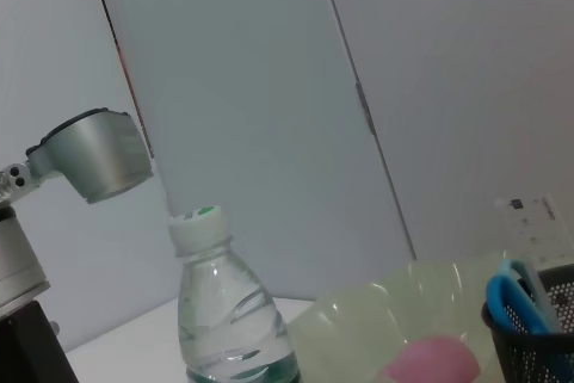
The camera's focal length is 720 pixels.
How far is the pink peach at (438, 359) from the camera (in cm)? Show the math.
Actual size ≈ 4.9 cm
Endpoints: (394, 359), (476, 359)
Size in pixels = 476 − 394 = 82 px
Distance from the camera = focal length × actual size ÷ size in pixels = 720 × 4.9 ÷ 82 = 43.0 cm
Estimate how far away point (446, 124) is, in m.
0.569
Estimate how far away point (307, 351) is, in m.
0.524
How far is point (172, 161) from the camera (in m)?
0.919
